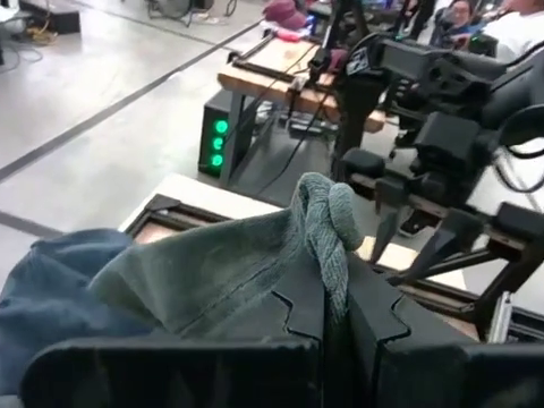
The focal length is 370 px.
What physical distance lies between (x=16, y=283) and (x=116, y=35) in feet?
16.201

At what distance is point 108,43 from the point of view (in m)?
4.235

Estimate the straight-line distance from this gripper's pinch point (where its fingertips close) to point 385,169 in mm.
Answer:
276

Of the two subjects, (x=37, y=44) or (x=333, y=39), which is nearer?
(x=333, y=39)

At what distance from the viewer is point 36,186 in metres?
2.143

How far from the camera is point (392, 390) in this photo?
0.178ft

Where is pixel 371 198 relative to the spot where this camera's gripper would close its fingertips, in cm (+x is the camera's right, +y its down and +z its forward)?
(9.5, -2.6, 29.6)

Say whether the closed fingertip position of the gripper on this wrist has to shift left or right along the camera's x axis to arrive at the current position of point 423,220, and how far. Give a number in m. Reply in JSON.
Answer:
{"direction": "right", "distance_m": 0.134}

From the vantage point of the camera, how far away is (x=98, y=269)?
0.387 meters

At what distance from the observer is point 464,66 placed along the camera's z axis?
1.241ft

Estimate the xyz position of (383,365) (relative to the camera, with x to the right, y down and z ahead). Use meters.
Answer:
(0.018, 0.026, 0.058)

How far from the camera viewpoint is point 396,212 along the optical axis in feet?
1.121

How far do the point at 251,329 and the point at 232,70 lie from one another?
1.848 m

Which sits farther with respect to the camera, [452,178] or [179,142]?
[179,142]

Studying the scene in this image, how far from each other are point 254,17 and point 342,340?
21.332ft

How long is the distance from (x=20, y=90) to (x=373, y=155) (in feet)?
11.346

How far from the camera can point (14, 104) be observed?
9.190ft

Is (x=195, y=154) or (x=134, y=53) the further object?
(x=134, y=53)

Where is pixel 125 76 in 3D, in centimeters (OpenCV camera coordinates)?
(-140.7, -122.7, 360.6)

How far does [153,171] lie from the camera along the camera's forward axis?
8.102ft

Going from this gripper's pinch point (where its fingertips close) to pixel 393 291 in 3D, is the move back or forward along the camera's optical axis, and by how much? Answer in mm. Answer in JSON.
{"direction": "back", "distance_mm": 35}

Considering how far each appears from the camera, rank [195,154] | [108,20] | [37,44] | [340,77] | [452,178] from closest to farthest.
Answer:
[452,178]
[340,77]
[195,154]
[37,44]
[108,20]

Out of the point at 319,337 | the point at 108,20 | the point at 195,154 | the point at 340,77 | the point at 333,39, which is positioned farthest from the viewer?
the point at 108,20

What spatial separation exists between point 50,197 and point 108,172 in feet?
1.240

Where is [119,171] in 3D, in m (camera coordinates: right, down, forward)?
(-0.972, -0.206, 2.400)

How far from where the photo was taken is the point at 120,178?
2338 mm

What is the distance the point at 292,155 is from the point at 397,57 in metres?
2.341
